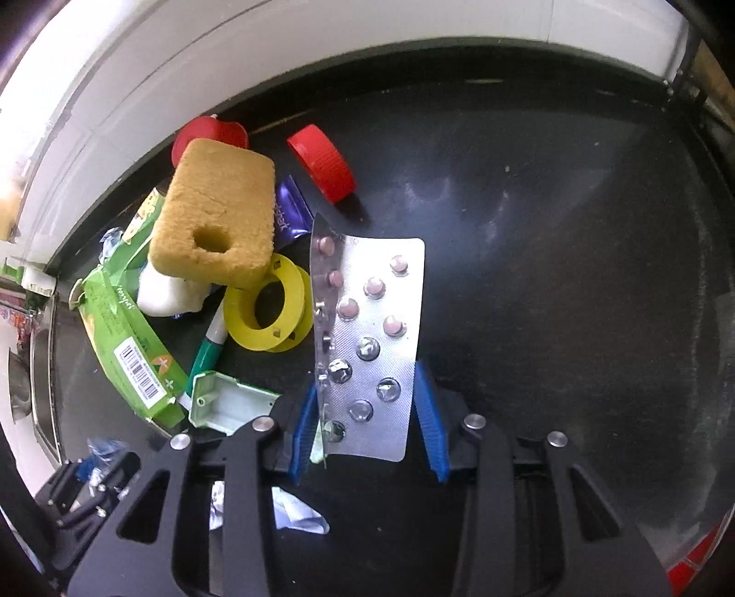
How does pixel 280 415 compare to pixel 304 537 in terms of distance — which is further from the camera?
pixel 304 537

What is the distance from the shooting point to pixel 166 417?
0.405 ft

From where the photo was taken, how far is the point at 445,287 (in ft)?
0.481

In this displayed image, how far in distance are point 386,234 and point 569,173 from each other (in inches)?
5.39

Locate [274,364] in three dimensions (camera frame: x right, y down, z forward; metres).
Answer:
(-0.057, 0.038, 0.160)

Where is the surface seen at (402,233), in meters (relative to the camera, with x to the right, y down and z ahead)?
(0.019, -0.039, 0.159)

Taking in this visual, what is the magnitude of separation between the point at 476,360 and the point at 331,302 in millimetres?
79

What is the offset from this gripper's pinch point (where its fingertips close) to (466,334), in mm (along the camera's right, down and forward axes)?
(49, -19, 10)

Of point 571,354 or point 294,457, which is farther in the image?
point 571,354

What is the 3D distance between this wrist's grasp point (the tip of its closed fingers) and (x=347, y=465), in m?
0.057

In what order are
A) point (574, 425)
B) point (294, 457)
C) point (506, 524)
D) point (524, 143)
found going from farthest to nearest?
point (524, 143)
point (574, 425)
point (294, 457)
point (506, 524)

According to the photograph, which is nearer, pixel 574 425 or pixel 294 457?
pixel 294 457

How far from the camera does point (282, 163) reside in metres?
0.193

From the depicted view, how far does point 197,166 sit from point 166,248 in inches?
2.35

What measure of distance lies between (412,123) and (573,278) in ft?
0.497

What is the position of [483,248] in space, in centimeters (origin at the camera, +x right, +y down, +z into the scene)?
(6.4, -2.9, 14.6)

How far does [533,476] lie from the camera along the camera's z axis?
2.36 inches

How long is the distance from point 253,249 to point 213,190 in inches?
1.68

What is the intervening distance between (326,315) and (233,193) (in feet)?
0.286

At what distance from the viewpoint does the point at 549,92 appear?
158 mm

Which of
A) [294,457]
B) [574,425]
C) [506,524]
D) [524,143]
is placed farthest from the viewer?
[524,143]

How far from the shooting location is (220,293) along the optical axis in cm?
18.0

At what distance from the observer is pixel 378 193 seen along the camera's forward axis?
0.168 meters

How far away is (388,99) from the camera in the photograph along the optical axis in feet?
0.611

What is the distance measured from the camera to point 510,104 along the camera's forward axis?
162mm

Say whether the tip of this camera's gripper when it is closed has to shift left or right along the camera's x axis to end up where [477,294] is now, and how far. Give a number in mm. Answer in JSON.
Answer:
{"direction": "right", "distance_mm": 56}

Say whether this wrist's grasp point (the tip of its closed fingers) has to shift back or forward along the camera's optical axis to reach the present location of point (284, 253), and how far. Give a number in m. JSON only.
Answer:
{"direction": "forward", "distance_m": 0.045}
